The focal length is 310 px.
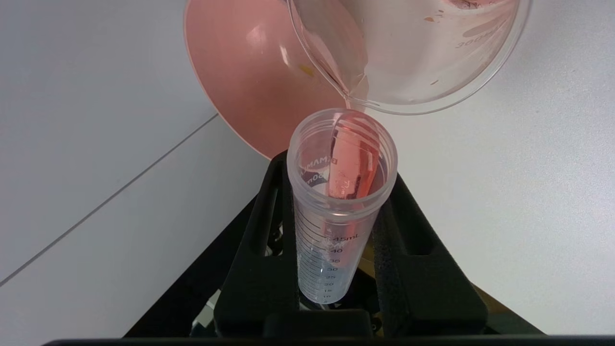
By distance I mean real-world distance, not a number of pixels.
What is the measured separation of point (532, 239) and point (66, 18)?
0.40 meters

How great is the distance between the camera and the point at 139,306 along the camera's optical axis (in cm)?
57.5

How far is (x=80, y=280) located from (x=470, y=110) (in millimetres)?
474

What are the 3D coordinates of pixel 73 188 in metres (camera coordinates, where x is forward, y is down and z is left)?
(0.307, 0.018, 0.231)

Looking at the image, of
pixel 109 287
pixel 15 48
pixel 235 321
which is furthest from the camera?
pixel 109 287

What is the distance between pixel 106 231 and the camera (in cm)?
38.1

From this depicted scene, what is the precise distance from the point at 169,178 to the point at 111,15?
0.23 metres

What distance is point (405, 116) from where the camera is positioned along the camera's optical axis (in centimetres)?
26.1

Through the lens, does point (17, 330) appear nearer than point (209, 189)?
Yes

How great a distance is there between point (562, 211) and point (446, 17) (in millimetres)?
169

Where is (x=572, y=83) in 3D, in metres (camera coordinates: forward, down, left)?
(0.174, -0.049, -0.152)

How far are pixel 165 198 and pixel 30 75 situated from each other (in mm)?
256

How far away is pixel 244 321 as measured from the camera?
0.06 metres

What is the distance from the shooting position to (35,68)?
8.65 inches

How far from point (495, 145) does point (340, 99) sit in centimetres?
12.5

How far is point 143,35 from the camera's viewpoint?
0.28 m

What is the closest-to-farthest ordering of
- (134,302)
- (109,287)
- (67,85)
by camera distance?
(67,85)
(109,287)
(134,302)

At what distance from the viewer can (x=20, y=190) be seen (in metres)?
0.26

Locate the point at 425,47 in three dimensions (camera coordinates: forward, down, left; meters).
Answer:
(0.210, -0.084, -0.083)

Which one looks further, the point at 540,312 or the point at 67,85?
the point at 540,312

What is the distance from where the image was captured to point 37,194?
0.28m

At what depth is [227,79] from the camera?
0.28 meters

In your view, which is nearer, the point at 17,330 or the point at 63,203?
the point at 63,203
